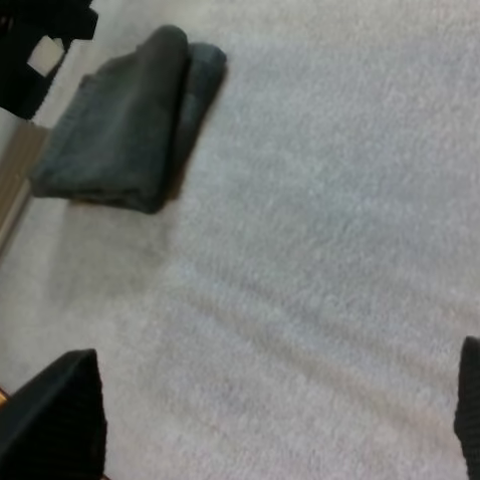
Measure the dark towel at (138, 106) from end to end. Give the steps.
Physical size ≈ 17.2 cm
Endpoints: (91, 201), (178, 29)
Size in the image = √((178 − 91)² + (201 − 29)²) = 193 px
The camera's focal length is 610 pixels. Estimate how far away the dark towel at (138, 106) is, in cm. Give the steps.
Distance from the camera = focal length × physical size / size in the image = 610 × 17.2 / 193 = 54.4 cm
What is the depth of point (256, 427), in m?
0.41
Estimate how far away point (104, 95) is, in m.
0.59
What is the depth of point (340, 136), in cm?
45.7
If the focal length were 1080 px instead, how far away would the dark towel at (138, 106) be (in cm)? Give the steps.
Distance from the camera = focal length × physical size / size in the image = 1080 × 17.2 / 193 = 96.2 cm
